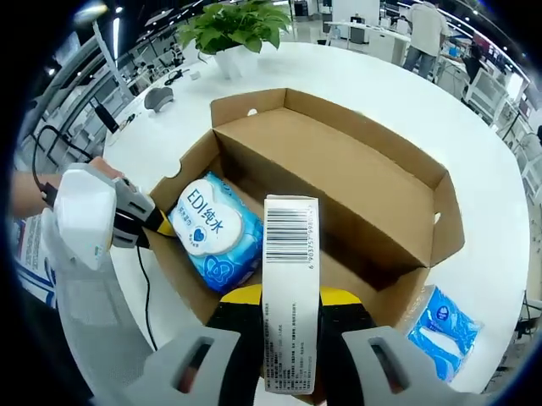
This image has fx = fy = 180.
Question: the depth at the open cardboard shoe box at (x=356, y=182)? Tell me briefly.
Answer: 166mm from the camera.

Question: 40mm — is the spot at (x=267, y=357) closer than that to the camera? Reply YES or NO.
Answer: NO

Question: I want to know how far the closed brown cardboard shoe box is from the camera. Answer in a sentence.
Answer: This photo doesn't show any closed brown cardboard shoe box.

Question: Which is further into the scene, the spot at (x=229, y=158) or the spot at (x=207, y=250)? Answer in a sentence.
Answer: The spot at (x=229, y=158) is deeper.

